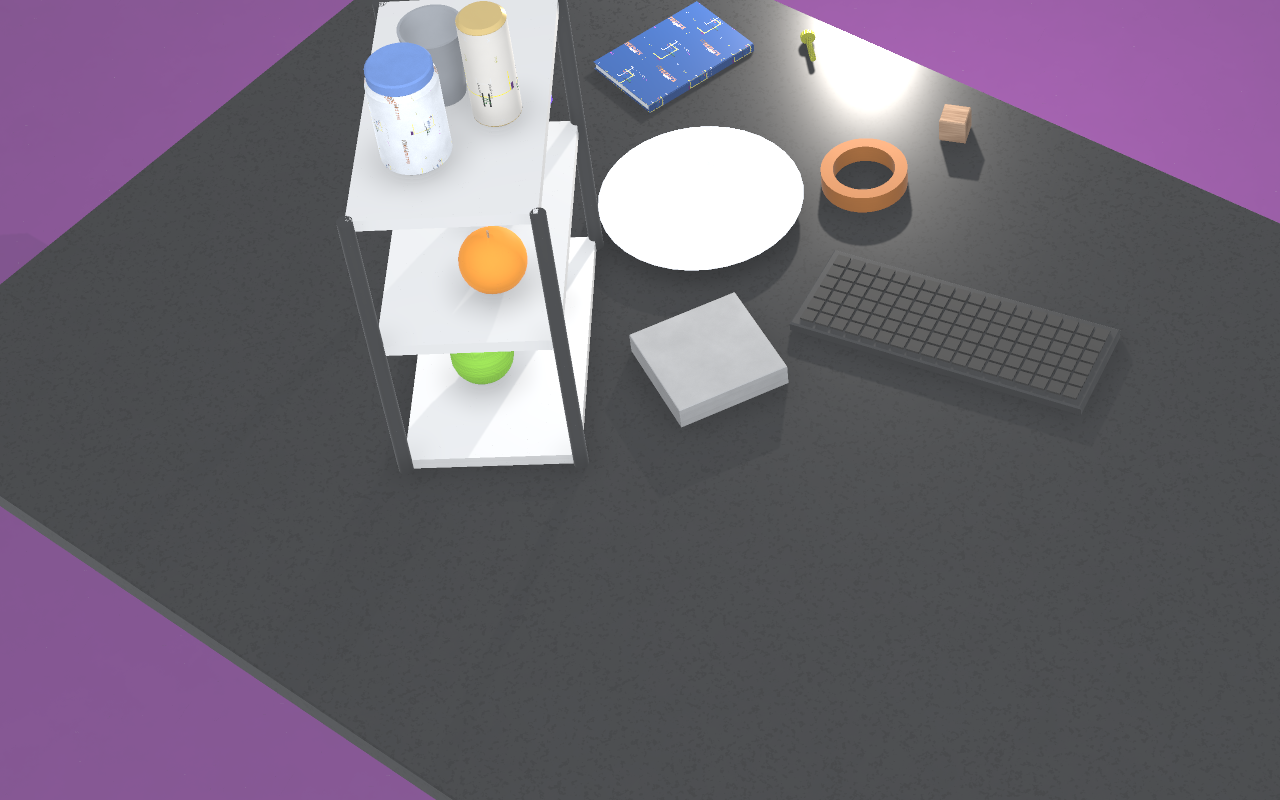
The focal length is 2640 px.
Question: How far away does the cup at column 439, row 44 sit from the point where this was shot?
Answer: Looks like 282 cm.

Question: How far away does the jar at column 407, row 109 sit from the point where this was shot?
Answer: Looks like 267 cm.

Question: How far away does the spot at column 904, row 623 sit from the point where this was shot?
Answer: Looks like 279 cm.

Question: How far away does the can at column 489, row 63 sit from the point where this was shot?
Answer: Looks like 272 cm.

